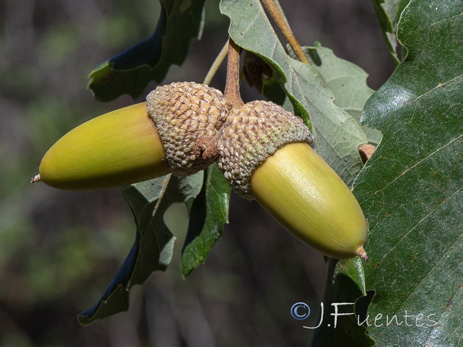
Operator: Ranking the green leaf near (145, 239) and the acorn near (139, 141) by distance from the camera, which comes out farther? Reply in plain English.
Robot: Of the green leaf near (145, 239) and the acorn near (139, 141), the one farther from the camera is the green leaf.
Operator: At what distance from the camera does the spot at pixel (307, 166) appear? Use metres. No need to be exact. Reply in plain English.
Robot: The depth at the spot at pixel (307, 166) is 0.11 m.
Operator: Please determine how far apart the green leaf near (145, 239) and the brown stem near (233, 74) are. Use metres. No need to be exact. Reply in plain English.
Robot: The distance separating the green leaf near (145, 239) and the brown stem near (233, 74) is roughly 0.04 m.
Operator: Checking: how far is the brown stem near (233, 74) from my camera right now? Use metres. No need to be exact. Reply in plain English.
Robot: Looking through the camera, the brown stem near (233, 74) is about 0.12 m away.
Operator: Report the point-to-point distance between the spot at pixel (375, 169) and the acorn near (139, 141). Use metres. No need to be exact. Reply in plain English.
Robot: Going straight from the spot at pixel (375, 169) to the acorn near (139, 141) covers 0.04 m.
